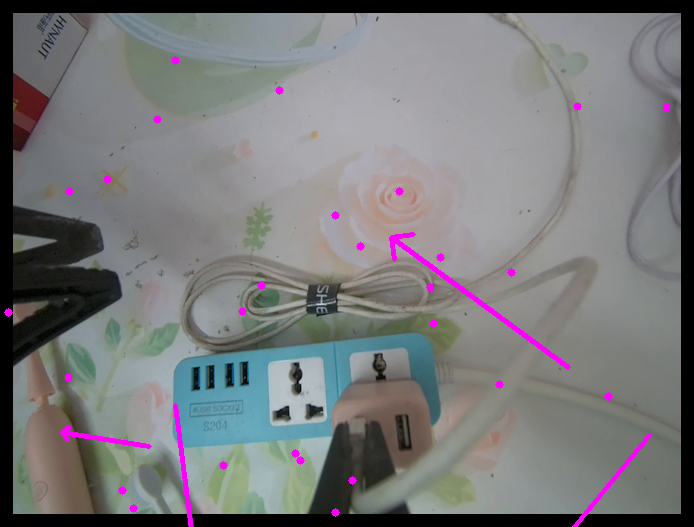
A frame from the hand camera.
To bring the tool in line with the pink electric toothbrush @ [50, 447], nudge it left.
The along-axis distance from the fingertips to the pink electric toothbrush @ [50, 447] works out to 55 millimetres.
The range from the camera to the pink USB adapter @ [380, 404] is 114 millimetres.
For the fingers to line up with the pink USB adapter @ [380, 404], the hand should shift 9 millimetres right.
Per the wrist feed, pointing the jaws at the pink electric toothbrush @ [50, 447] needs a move down.
